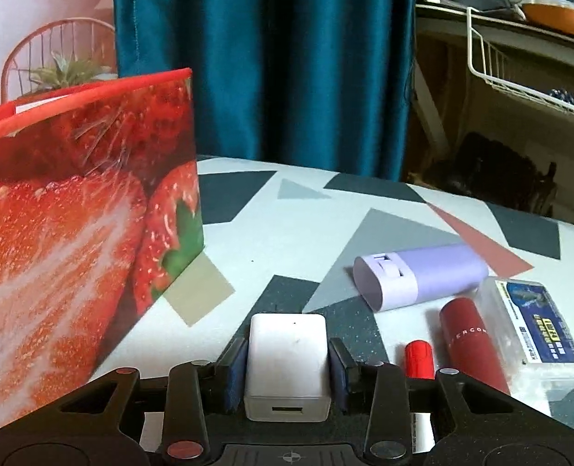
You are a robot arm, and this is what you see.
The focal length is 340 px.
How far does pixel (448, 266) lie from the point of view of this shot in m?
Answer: 0.204 m
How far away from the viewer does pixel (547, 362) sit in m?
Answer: 0.126 m
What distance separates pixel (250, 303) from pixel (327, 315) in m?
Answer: 0.047 m
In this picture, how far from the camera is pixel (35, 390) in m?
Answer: 0.108 m
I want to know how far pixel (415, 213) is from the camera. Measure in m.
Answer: 0.323 m
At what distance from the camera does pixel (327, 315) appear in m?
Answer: 0.197 m
